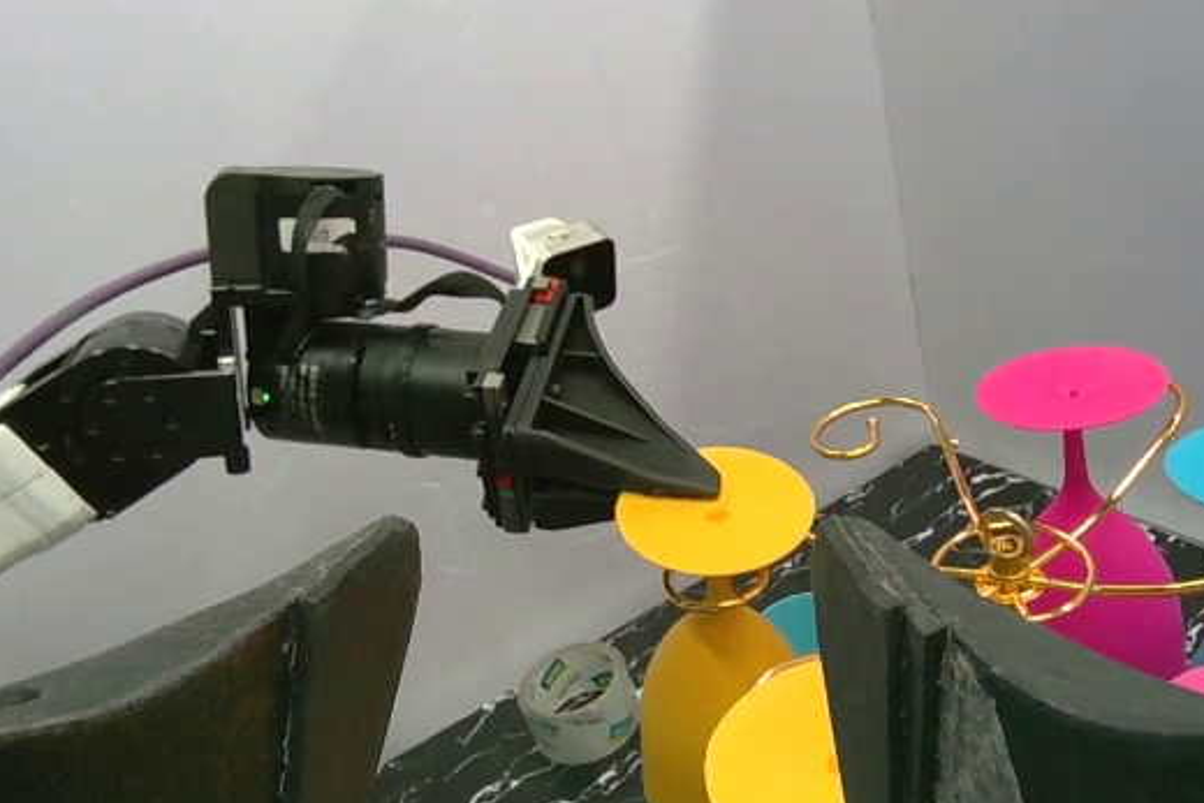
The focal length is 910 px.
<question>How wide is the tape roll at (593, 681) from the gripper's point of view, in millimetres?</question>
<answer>88 mm</answer>
